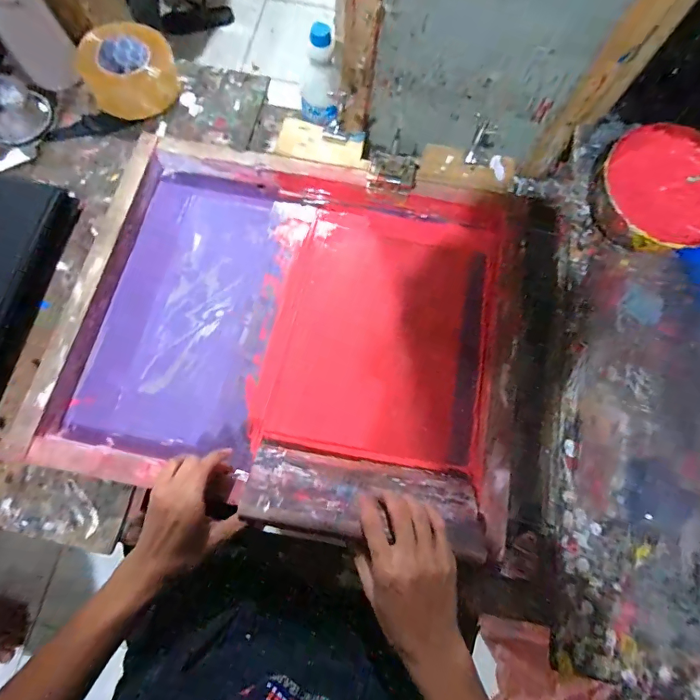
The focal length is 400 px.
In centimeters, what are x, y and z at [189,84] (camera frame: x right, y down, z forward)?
(-24.9, -41.0, 60.5)

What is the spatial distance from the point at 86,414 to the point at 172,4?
152.4 cm

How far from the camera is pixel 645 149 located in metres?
0.54

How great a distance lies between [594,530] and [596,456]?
0.08 metres

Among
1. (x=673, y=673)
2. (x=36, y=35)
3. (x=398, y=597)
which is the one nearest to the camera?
(x=398, y=597)

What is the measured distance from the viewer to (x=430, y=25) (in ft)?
1.76

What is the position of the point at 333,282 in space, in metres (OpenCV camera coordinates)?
(-0.024, -0.092, 0.544)

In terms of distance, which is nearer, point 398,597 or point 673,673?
point 398,597

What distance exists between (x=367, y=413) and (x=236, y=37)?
151.8 centimetres

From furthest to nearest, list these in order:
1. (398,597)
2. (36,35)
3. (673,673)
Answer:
(36,35), (673,673), (398,597)

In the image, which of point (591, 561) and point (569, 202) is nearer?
point (591, 561)

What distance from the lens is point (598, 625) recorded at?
0.45m

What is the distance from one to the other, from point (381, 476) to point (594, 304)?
0.37 metres

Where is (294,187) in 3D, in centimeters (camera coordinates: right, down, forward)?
(-7.9, -22.7, 55.5)

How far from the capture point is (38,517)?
45.5cm

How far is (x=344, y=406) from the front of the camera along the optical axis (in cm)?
52.2

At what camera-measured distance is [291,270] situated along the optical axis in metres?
0.54

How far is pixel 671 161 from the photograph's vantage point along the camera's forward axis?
21.33 inches

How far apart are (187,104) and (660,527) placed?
0.85m

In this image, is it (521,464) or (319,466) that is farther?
(521,464)

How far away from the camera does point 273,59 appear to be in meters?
1.44

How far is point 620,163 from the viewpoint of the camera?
554mm

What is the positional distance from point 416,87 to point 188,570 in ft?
2.33
